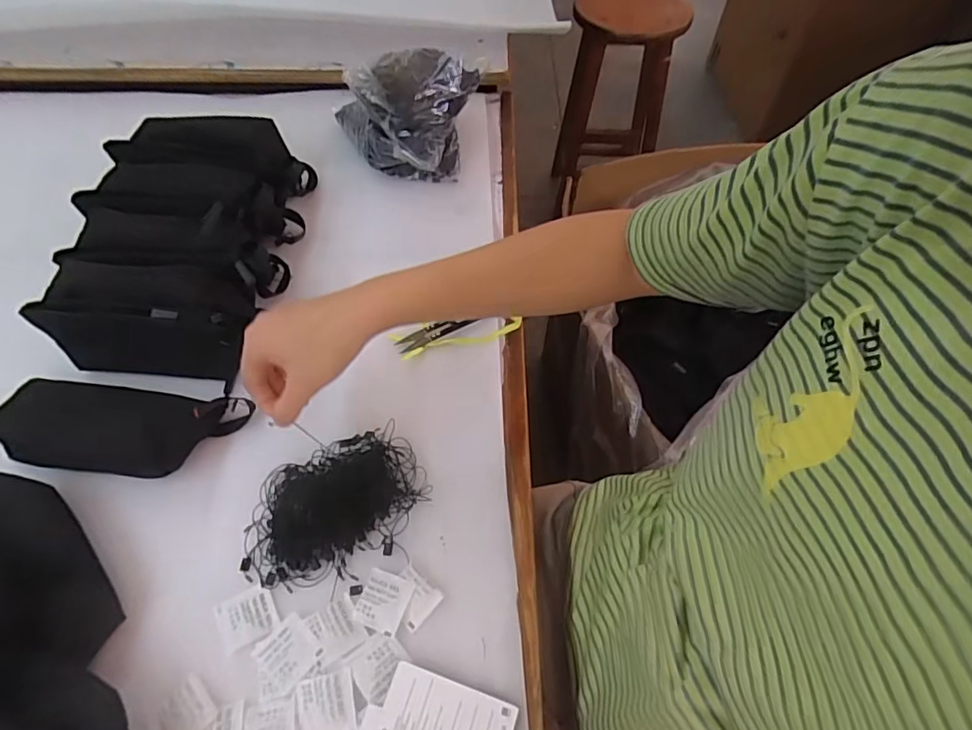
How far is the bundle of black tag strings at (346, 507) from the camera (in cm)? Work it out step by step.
Opposite edges: (240, 570), (423, 468)
Real span ≈ 17.6 cm
Span in the image = √((423 − 240)² + (570 − 468)²) = 210 px
Focal length ≈ 540 px
Distance = focal length × real span / span in the image = 540 × 17.6 / 210 = 45.3 cm
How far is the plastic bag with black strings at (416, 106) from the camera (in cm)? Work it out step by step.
Opposite edges: (336, 111), (462, 110)
Real span ≈ 15.7 cm
Span in the image = √((462 − 336)² + (111 − 110)²) = 126 px
Distance = focal length × real span / span in the image = 540 × 15.7 / 126 = 67.3 cm
